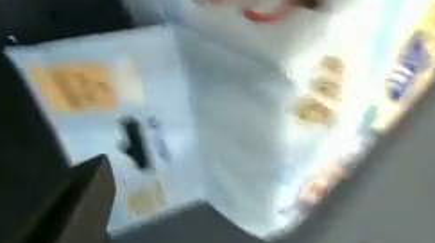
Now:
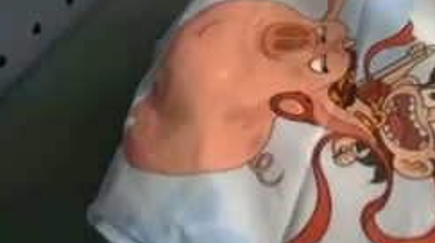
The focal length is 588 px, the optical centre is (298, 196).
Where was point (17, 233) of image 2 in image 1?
hidden
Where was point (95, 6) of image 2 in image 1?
out of view
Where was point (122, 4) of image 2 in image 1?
out of view
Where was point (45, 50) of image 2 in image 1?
out of view
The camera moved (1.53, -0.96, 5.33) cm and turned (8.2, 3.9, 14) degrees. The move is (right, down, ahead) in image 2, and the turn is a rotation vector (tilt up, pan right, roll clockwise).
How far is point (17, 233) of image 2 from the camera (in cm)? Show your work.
Same point in image 1: hidden, so can't triangulate
Depth ~ 22.8 cm
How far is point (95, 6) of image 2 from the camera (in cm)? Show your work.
Same point in image 1: out of view, so can't triangulate
Depth ~ 29.7 cm
